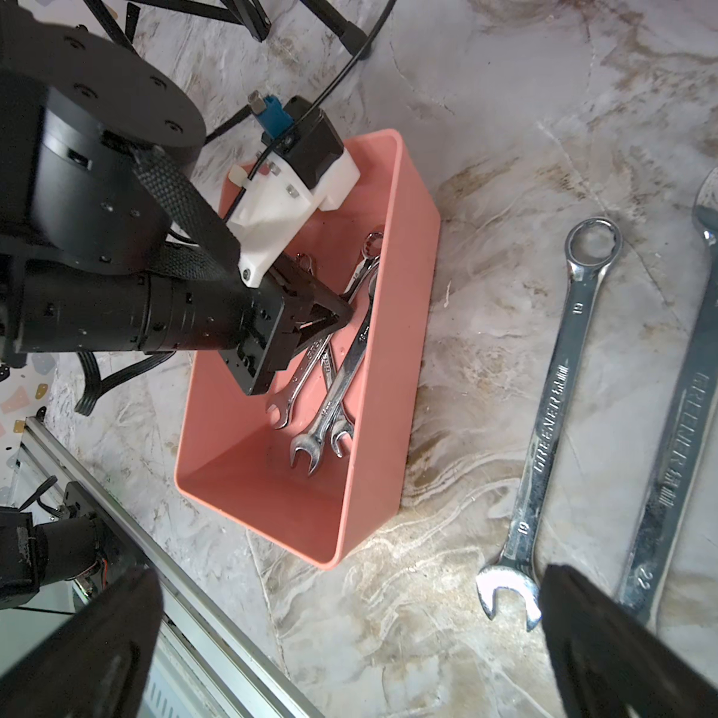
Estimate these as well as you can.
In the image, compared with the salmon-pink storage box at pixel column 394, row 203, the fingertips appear lower.
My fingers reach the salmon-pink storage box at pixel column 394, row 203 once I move 21 millimeters to the right, 60 millimeters up and 170 millimeters forward.
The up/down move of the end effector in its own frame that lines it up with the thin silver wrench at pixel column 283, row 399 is 102 millimeters down.
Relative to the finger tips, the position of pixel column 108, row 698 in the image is lower.
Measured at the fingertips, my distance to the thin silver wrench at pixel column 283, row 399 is 268 millimeters.
